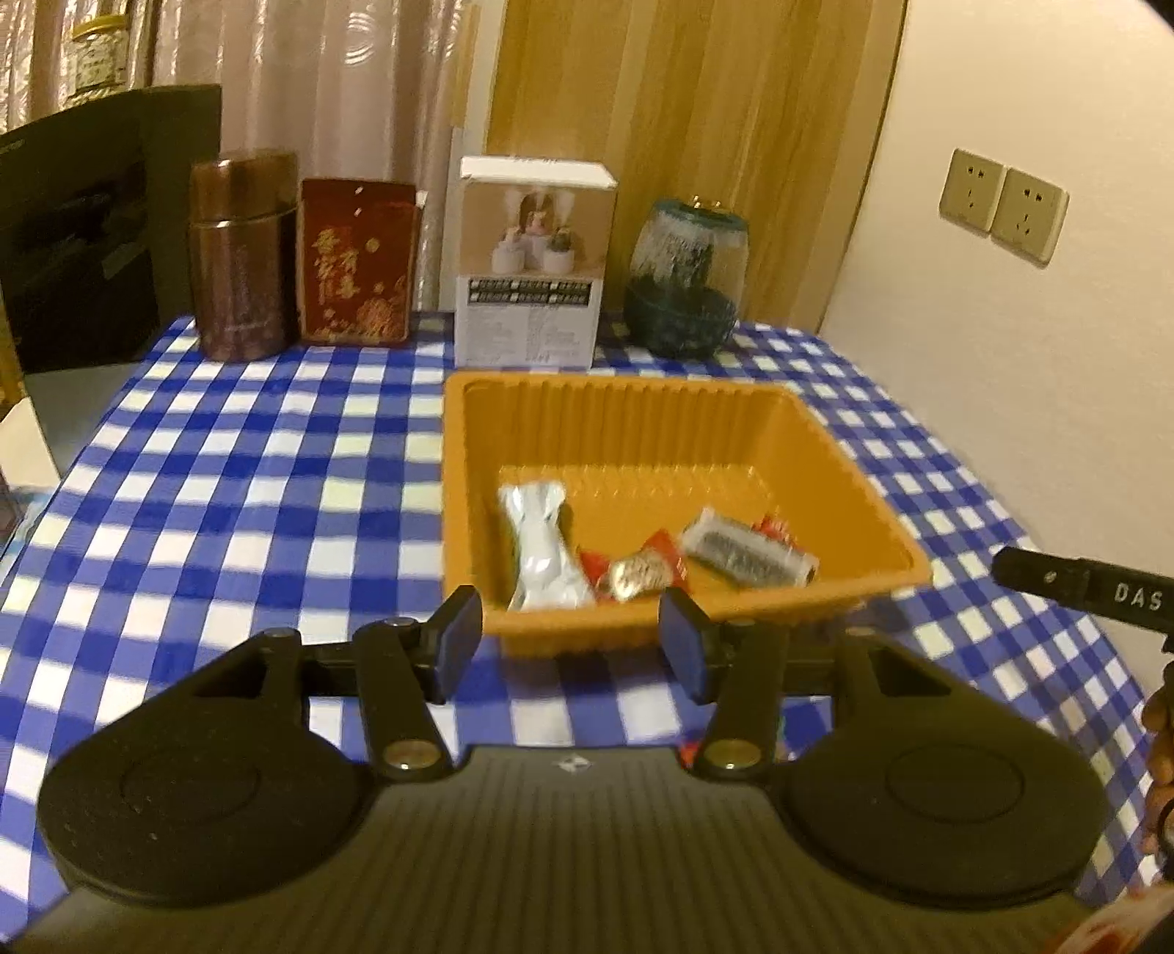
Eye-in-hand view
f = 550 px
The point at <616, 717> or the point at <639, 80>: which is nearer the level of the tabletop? point at <616, 717>
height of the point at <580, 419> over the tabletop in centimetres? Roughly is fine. 3
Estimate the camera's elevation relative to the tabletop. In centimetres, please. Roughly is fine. 25
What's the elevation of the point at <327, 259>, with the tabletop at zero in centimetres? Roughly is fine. 9
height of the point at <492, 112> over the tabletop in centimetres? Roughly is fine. 23
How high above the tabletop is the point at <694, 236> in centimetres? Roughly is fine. 14
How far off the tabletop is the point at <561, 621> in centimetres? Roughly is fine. 6
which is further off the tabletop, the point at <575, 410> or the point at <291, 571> point at <575, 410>
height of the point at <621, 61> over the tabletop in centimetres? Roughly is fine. 30
